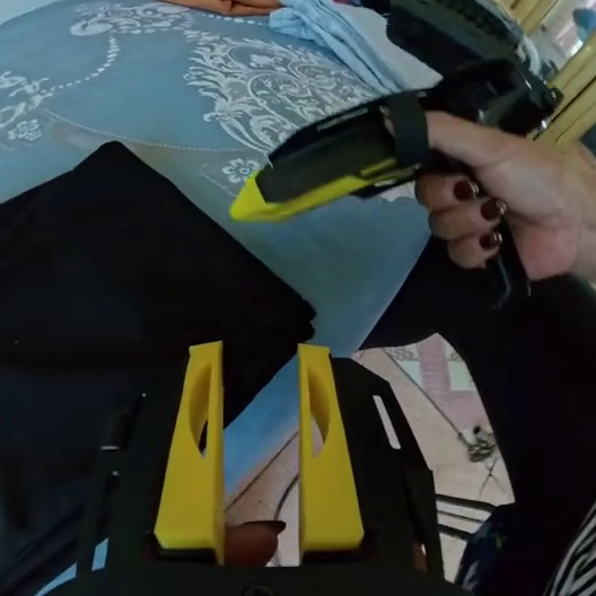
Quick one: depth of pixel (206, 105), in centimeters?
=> 42.4cm
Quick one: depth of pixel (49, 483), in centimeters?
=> 16.6cm
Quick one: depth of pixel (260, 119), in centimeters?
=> 43.9cm
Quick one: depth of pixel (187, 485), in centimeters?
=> 6.3cm
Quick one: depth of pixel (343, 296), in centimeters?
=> 33.5cm
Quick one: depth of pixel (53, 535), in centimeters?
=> 14.7cm
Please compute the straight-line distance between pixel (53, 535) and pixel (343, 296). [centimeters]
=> 34.9cm
